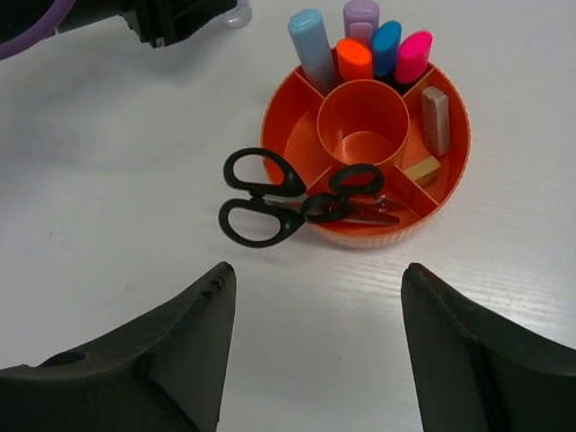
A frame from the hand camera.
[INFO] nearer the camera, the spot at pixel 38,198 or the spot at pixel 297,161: spot at pixel 297,161
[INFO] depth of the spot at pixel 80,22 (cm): 33.8
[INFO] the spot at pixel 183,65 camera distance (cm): 46.3
